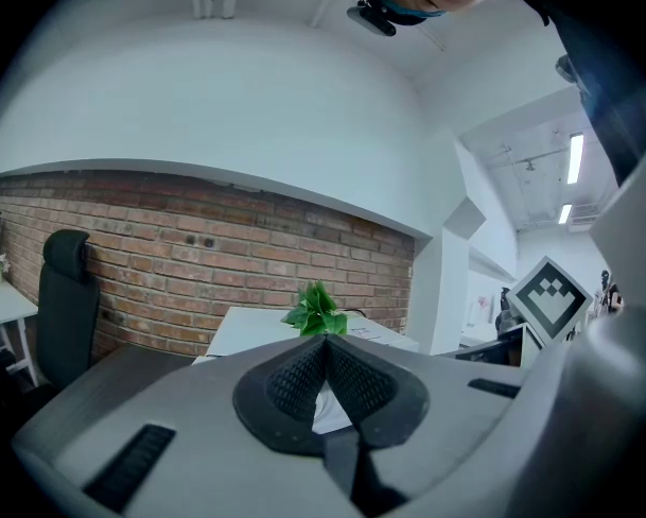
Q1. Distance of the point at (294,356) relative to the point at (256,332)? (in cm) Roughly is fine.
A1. 27 cm

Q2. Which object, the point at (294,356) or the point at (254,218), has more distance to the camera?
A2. The point at (254,218)

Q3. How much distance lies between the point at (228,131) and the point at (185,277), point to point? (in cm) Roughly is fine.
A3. 53 cm

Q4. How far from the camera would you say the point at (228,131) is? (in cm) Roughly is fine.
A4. 41 cm

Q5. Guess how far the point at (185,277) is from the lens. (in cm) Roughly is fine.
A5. 47 cm

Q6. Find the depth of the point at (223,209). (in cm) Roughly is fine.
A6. 53 cm

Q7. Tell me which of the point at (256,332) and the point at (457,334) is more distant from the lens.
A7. The point at (457,334)

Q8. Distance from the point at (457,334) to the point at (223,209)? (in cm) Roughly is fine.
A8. 147 cm

